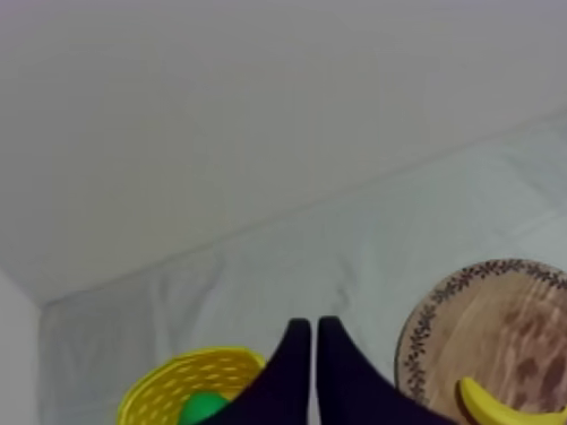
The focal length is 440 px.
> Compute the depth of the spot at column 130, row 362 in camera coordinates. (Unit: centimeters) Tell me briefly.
The z-distance from the camera to the spot at column 130, row 362 is 63.3 centimeters.
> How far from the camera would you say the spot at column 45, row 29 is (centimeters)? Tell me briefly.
The camera sees the spot at column 45, row 29 at a depth of 46.5 centimeters.
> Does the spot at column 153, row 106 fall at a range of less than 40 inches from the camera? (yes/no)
Yes.
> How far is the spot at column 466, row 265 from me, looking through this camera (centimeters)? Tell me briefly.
From the viewpoint of this photo, the spot at column 466, row 265 is 60.3 centimeters away.
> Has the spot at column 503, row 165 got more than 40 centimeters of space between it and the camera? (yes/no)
Yes.
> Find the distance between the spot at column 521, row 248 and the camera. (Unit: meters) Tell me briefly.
The depth of the spot at column 521, row 248 is 0.591 meters.
